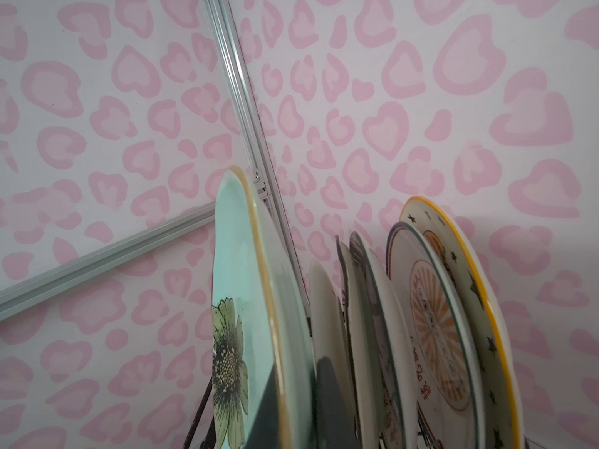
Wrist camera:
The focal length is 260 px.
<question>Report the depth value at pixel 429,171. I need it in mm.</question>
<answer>366 mm from the camera.</answer>
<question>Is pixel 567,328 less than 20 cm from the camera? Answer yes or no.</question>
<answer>no</answer>
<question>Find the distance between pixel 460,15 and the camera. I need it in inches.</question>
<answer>About 11.3 in.</answer>
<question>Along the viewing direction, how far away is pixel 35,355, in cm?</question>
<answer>Around 38.6 cm.</answer>
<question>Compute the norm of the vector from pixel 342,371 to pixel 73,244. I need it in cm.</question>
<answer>~45.6 cm</answer>
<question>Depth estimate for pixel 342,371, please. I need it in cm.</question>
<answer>Maybe 16.6 cm.</answer>
